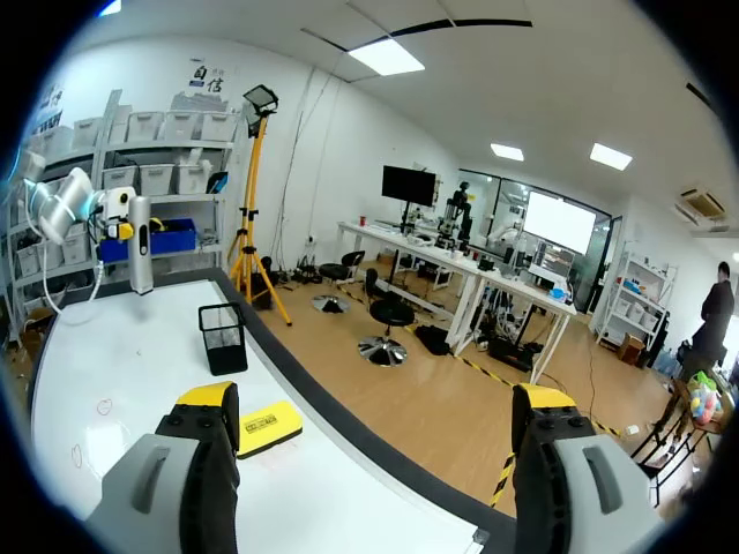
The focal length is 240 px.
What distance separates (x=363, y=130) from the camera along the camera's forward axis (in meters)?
2.945

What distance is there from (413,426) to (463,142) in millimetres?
4777

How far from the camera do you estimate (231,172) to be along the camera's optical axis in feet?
6.165

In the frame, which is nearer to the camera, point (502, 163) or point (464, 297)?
point (464, 297)

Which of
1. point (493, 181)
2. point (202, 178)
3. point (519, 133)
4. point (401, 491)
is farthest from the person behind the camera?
point (493, 181)

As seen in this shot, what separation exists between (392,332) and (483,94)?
2900 millimetres

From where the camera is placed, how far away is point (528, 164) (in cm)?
374.3

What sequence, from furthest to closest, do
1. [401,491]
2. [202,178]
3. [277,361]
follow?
[202,178]
[277,361]
[401,491]

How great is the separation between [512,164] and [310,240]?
440.4 centimetres

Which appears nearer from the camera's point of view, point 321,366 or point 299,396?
point 299,396

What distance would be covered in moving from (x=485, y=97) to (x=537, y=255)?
6.696 feet

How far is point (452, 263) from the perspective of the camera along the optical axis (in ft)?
5.825

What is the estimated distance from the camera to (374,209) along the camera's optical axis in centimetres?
369.2

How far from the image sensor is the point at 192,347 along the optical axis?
36.4 cm

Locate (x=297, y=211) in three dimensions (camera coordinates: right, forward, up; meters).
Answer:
(-0.927, 2.698, 0.839)

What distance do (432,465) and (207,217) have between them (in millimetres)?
2582

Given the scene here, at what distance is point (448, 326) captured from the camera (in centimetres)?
242.8

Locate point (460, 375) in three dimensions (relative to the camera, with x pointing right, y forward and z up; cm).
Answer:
(63.7, 166.5, -70.2)

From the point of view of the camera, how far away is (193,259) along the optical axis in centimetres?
172.9

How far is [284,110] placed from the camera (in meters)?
2.032

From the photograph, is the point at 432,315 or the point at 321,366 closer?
the point at 321,366

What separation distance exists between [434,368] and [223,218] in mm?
2128

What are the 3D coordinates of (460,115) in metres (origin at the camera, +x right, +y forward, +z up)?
(1.265, 2.864, 2.495)
